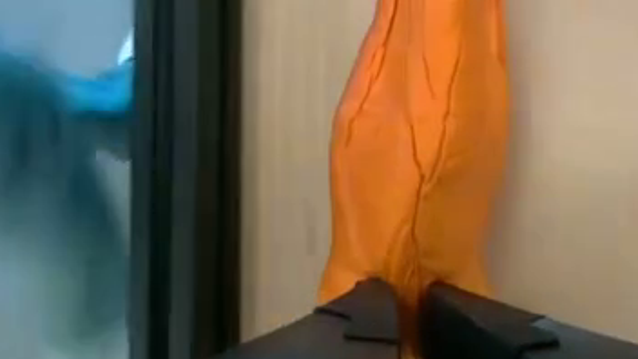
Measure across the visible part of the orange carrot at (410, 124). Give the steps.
Real size ~ 3.5 cm
Edge pixels: (334, 118), (508, 133)
Size in pixels = sqrt((508 - 334)**2 + (133 - 118)**2) = 175 px
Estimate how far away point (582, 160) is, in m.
0.126
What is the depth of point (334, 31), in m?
0.149
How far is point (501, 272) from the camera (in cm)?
13.2
